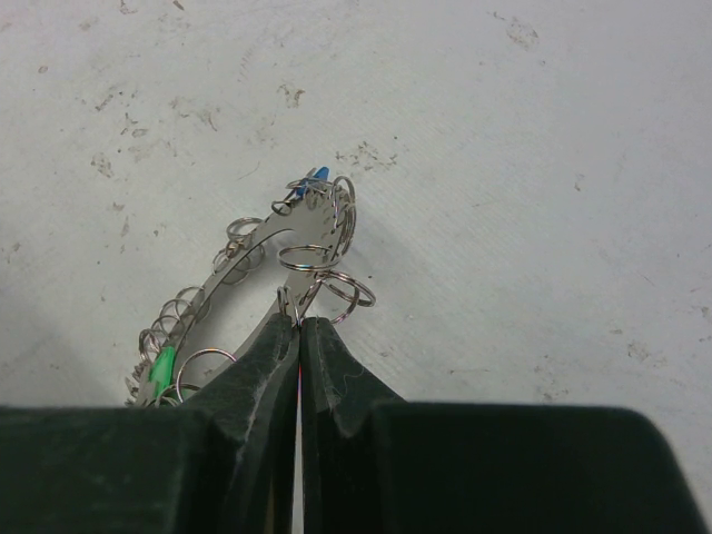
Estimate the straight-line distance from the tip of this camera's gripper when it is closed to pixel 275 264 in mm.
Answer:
145

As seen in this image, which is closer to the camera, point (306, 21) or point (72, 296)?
point (72, 296)

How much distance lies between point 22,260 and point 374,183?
0.22m

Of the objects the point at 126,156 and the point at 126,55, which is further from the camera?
the point at 126,55

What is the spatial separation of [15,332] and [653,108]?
41.6cm

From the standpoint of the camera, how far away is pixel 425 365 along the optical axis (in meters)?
0.27

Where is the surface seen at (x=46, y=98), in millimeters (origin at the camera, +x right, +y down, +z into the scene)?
(-220, -120, 321)

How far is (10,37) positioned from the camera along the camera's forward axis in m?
0.34

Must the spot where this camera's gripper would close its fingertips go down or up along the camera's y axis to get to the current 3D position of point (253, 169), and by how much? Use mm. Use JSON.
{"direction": "up", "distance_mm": 80}

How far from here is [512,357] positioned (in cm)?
26.7

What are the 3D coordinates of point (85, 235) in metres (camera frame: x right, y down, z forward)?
(-0.169, -0.020, 0.287)

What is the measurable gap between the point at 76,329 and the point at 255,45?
22.6cm

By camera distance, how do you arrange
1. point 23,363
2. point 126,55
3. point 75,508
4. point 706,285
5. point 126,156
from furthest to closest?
point 126,55 > point 126,156 > point 706,285 > point 23,363 > point 75,508

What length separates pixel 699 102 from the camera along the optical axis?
1.055ft

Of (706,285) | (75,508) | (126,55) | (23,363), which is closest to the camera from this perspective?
(75,508)

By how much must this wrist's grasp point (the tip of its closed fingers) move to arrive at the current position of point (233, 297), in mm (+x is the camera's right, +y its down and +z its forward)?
(-54, 0, 127)

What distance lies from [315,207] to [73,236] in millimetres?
153

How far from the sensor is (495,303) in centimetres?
27.7

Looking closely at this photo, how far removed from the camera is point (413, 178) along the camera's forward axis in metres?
0.30

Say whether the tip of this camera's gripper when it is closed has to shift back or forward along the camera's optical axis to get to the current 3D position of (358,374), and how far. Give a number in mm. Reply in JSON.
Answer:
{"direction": "back", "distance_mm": 52}

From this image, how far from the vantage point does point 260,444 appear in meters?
0.07

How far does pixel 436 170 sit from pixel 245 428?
10.25 inches

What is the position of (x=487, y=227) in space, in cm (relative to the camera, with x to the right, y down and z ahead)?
(7.6, -2.3, 29.2)

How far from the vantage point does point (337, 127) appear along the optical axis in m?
0.31

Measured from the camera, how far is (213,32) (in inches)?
13.37

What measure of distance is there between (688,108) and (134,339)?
1.203 feet

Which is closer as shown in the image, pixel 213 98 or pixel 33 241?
pixel 33 241
